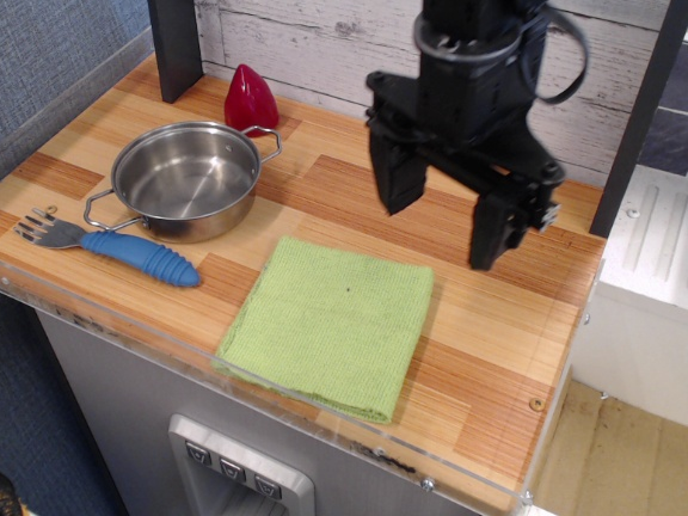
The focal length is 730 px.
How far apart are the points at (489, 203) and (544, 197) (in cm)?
2.1
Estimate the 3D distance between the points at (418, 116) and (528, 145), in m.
0.047
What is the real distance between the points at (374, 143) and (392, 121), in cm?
1.4
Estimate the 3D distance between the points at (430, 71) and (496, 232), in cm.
7.2
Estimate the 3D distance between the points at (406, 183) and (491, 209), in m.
0.067
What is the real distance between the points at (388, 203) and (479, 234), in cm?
5.9
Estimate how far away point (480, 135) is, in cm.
29.7
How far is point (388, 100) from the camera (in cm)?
32.3
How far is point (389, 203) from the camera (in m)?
0.356
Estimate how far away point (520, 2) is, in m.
0.251
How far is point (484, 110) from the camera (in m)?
0.288
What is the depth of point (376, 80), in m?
0.331
